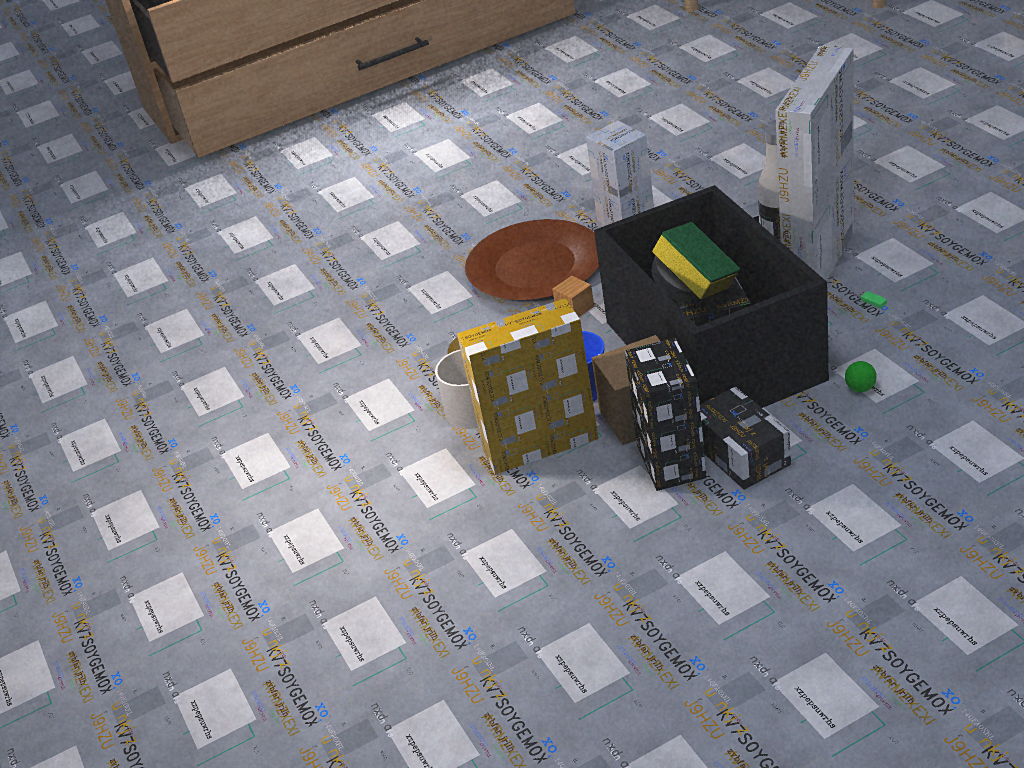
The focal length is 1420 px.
Taking depth into account, what's the distance between the sponge at [696, 260] and the cube at [575, 294], in centimeters?
26 centimeters

i need the depth for the spot at pixel [698, 149]
Answer in centimeters.
252 centimeters

How far is the spot at pixel [618, 330] located from the box at [619, 172], in centimeters?
26 centimeters

Find the depth of the box at [619, 172]. Answer in centimeters.
220 centimeters

Which one's nearer, the spot at pixel [194, 398] or the spot at pixel [187, 575]?
The spot at pixel [187, 575]

